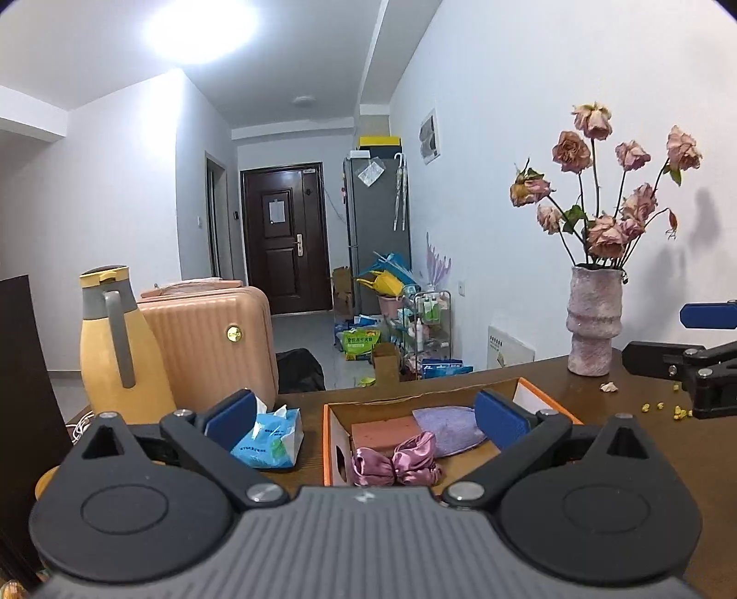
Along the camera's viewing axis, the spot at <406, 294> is 246 centimetres out.
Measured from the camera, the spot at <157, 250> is 241 centimetres away.
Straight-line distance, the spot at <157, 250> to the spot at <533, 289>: 267 centimetres.
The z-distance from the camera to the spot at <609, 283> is 58 centimetres.
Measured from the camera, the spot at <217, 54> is 207 centimetres away.
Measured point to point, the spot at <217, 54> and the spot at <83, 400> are 320 centimetres apart.
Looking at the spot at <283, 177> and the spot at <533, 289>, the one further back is the spot at <283, 177>.
